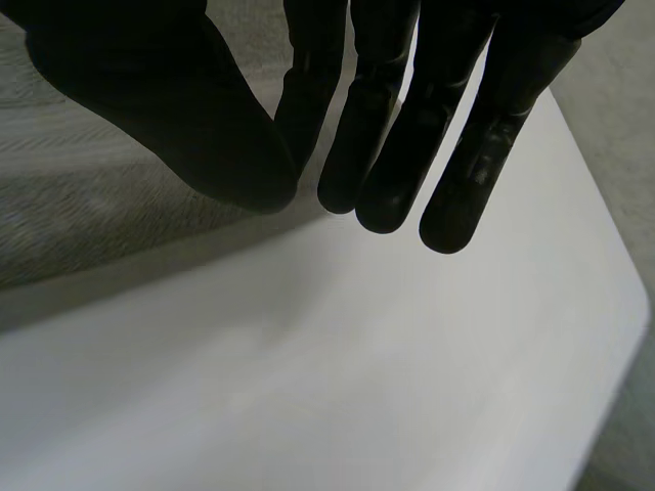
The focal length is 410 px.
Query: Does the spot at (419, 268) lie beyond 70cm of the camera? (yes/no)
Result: no
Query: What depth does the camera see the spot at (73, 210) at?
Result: In this image, the depth of the spot at (73, 210) is roughly 20.0cm.
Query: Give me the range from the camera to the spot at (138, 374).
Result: The distance between the lens and the spot at (138, 374) is 19.5cm.
